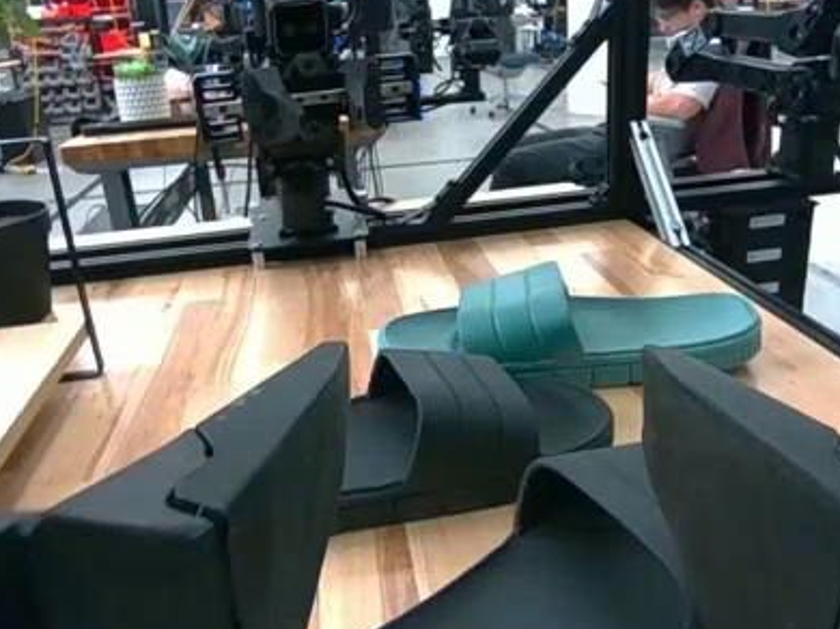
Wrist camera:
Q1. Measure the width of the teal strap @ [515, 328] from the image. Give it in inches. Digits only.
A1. 3.0

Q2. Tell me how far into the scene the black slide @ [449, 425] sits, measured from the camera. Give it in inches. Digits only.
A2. 14.2

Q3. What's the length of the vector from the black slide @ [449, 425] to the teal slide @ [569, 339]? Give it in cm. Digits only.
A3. 13.1

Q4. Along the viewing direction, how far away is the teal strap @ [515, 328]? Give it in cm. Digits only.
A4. 46.2

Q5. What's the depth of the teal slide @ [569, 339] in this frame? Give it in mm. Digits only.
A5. 458

